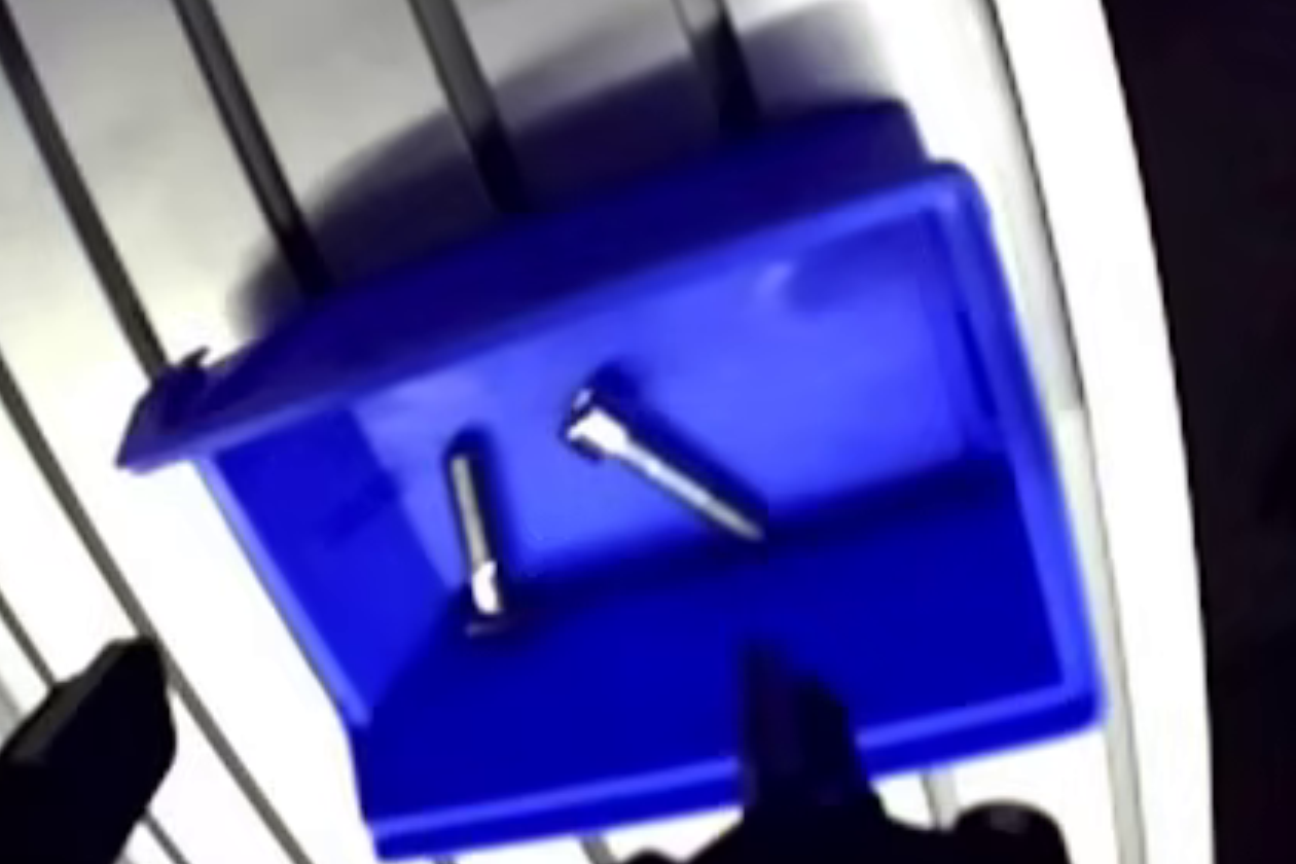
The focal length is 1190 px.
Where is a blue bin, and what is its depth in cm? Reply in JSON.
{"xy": [880, 350], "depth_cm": 24.0}
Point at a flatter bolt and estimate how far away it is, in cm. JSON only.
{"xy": [600, 439], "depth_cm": 24.6}
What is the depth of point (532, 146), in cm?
22.9
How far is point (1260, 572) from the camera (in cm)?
89.3
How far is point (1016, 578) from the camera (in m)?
0.22
